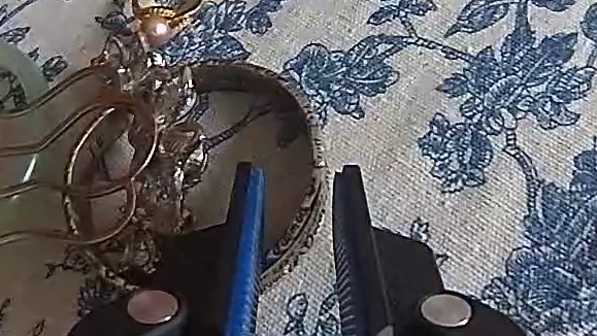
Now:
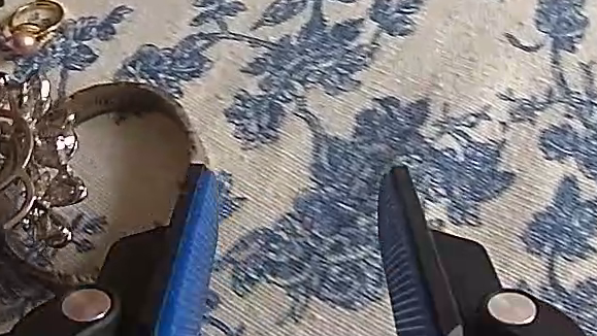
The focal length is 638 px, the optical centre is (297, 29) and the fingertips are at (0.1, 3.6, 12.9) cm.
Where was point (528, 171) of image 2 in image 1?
out of view
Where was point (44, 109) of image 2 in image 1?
[179, 116]
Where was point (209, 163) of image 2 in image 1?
[398, 204]
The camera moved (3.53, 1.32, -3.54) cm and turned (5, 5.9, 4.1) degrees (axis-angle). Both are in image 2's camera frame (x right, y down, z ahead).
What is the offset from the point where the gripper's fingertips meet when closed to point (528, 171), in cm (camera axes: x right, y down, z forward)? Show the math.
Same point in image 1: out of view, so can't triangulate
Depth by eye ≈ 15.3 cm
Right of the camera ≈ 5.9 cm
Down from the camera ≈ 3.6 cm
From the fingertips = (right, down, depth) − fingertips = (5.9, 3.6, 15.3) − (0.1, 3.6, 12.9) = (5.8, 0.0, 2.4) cm
Would the fingertips close on that exact spot? no
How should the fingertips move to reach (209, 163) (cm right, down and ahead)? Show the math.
Same point in image 1: (398, 204)
Lens distortion: small
With the camera's turn undone = (398, 204) rotated by (-5, -5.9, -4.1) degrees = (348, 257)
Disparity in x = 348 − 209 = 139 px
Pixels from centre = 348 − 297 = 51 px
Depth = (focal length × move right − pixels from centre × move ahead) / disparity = (638 × 3.53 − 51 × (-3.54)) / 139 = (2252.14 − (-180.54)) / 139 = 2432.68 / 139 = 17.5 cm
Right of the camera = (x − centre x) × depth / focal length = (209 − 297) × 17.5 / 638 = -2.4 cm
Down from the camera = (y − centre y) × depth / focal length = (163 − 29) × 17.5 / 638 = 3.7 cm
From the fingertips = (right, down, depth) − fingertips = (-2.4, 3.7, 17.5) − (0.1, 3.6, 12.9) = (-2.5, 0.1, 4.6) cm
Would the fingertips close on that exact spot? no
